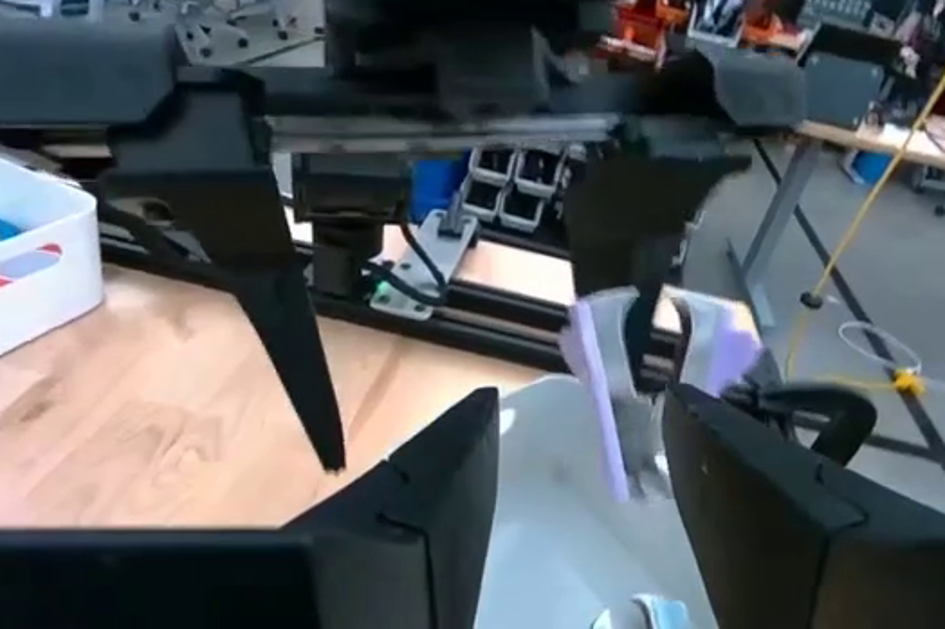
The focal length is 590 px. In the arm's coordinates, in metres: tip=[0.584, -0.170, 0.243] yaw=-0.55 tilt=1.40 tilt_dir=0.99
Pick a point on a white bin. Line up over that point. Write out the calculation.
White bin: at (35, 298)
Where the gripper would land: below the image
Error right in the image ≈ -0.307 m
Error up in the image ≈ 0.250 m
Image right, in the arm's axes = (cos(yaw), sin(yaw)) = (cos(-0.55), sin(-0.55)) = (0.853, -0.523)
Image up, in the arm's axes = (-sin(yaw), cos(yaw)) = (0.523, 0.853)
Move = error right × image right + error up × image up = -0.307 × (0.853, -0.523) + 0.250 × (0.523, 0.853) = (-0.131, 0.374) m
New position = tip + move = (0.584, -0.170) + (-0.131, 0.374) = (0.453, 0.204) m
Distance to move = √((-0.131)² + 0.374²) = 0.396 m
Lined up to begin with (within 0.02 m)? 0.396 ≥ 0.02, so no
